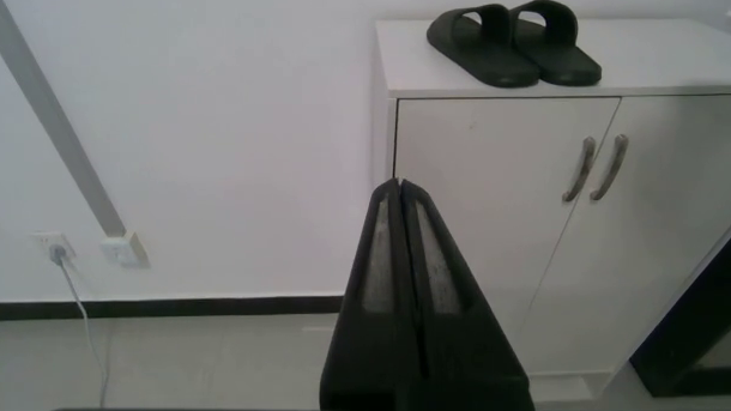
is the surface at [539, 67] nearer to camera compared to the surface at [308, 261]
True or false?

true

Who is nearer to the camera, the surface at [179, 77] or the surface at [249, 193]?

surface at [179, 77]

The surface at [297, 121]: less than 2000 mm from camera? True or false?

true

How far is the surface at [157, 162] from me, looking through this camera in millimetres? Digits only.

707

Please give distance of the surface at [157, 162] from the surface at [179, 77]. Report lengths in millimetres. Digits only.

173

Range to the surface at [525, 212] in millimetres? Digits only.

476

How far are the surface at [297, 121] and the surface at [539, 67] from each other in millimetres? Digits only.

407

